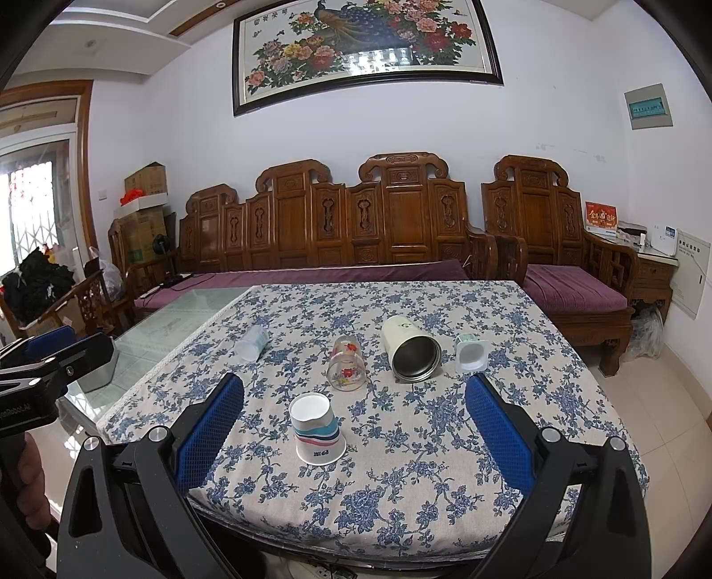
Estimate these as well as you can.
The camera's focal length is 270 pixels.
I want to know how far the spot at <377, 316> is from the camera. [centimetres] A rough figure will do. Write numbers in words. seventy-two centimetres
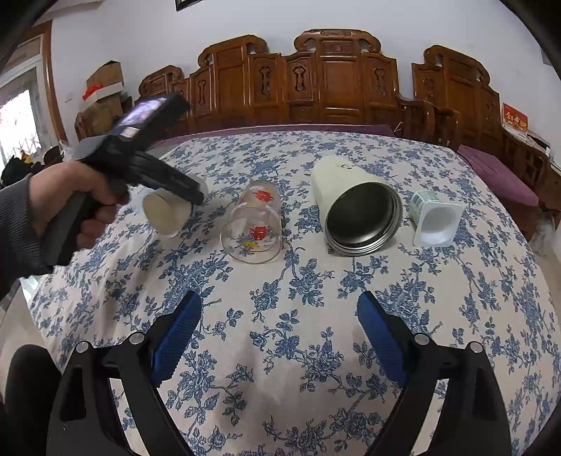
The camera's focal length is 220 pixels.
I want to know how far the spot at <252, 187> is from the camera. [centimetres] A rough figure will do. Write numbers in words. twenty-seven centimetres
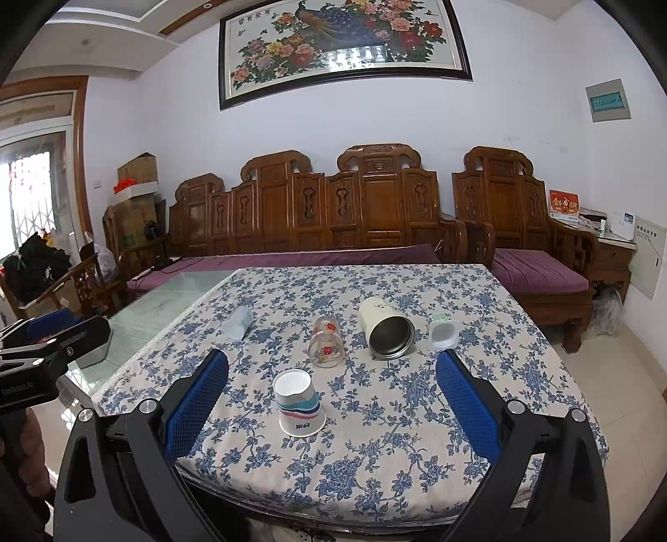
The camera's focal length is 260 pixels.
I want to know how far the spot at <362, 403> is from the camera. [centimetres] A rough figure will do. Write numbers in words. thirty-seven centimetres
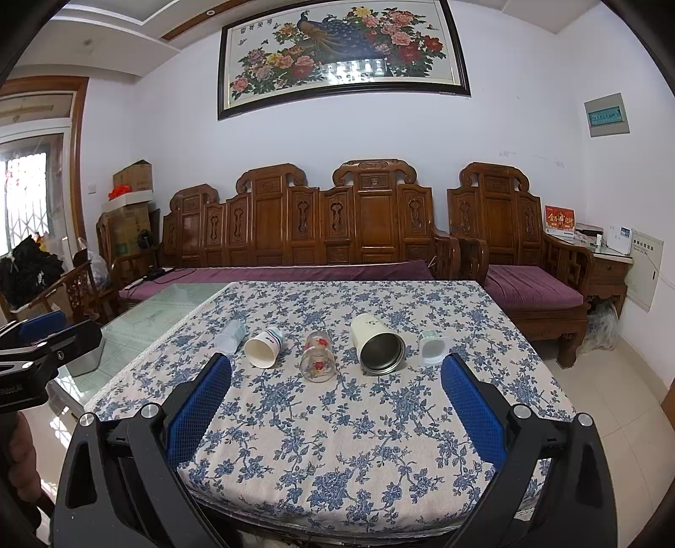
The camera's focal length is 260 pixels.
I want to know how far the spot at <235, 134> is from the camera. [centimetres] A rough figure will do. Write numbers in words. one hundred fifty-nine centimetres
